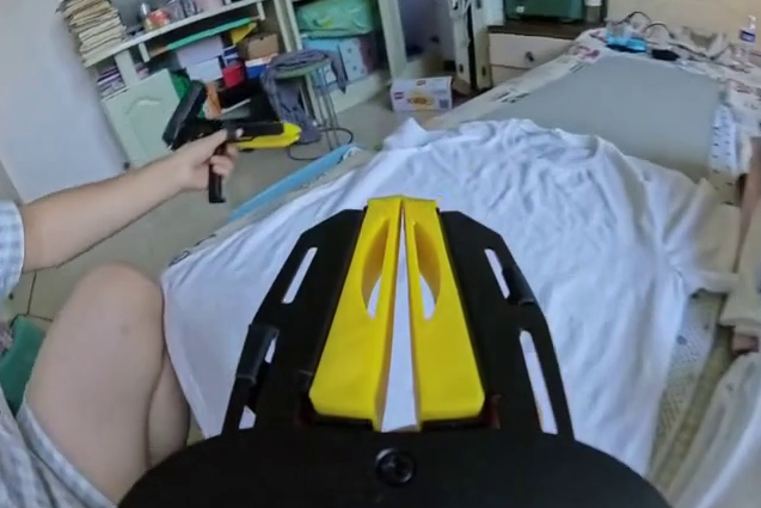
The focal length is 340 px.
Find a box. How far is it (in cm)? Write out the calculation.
Location: (429, 93)
Opposite edges: (391, 97), (450, 93)
Span in the image = √((450 - 391)² + (97 - 93)²) = 59 px
Actual span ≈ 56.0 cm
Distance = focal length × actual span / span in the image = 340 × 56.0 / 59 = 322.7 cm
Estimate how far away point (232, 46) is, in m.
2.84
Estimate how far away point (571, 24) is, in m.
2.36
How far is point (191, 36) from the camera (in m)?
2.24
